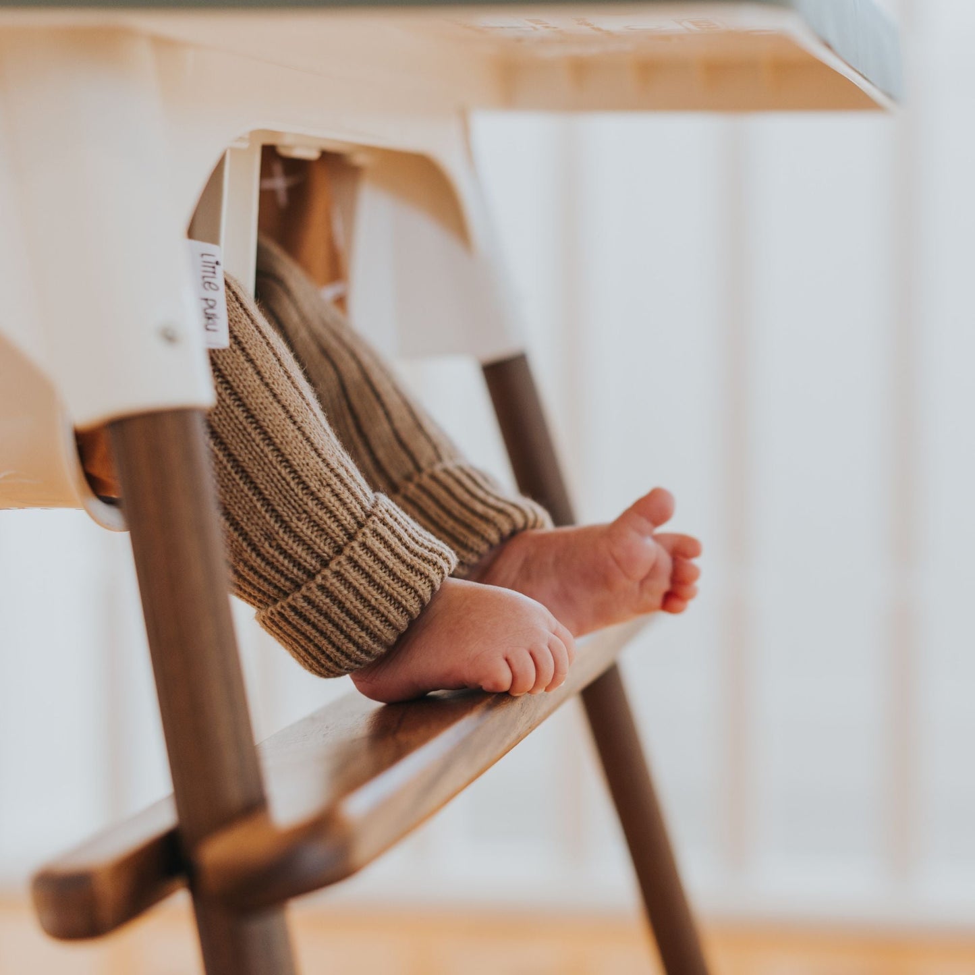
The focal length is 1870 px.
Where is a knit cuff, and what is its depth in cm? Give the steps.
Pixel: (361, 594)
Endpoints: (295, 654), (431, 536)
Span in the image = sqrt((431 - 295)**2 + (654 - 536)**2) = 180 px
True span ~ 7.9 cm
Distance from the camera = focal length * true span / span in the image = 1870 * 7.9 / 180 = 82.1 cm
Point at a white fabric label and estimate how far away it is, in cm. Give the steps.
Pixel: (210, 293)
Endpoints: (201, 241), (219, 348)
Span in the image = sqrt((219 - 201)**2 + (348 - 241)**2) = 109 px
True span ~ 4.6 cm
Distance from the camera = focal length * true span / span in the image = 1870 * 4.6 / 109 = 78.9 cm
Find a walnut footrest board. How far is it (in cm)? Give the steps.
Pixel: (311, 801)
Endpoints: (43, 924), (642, 626)
Span in the image = sqrt((642 - 43)**2 + (924 - 626)**2) = 669 px
True span ~ 24.0 cm
Distance from the camera = focal length * true span / span in the image = 1870 * 24.0 / 669 = 67.1 cm
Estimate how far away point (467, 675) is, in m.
0.811
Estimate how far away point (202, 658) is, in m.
0.664
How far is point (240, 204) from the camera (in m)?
0.882
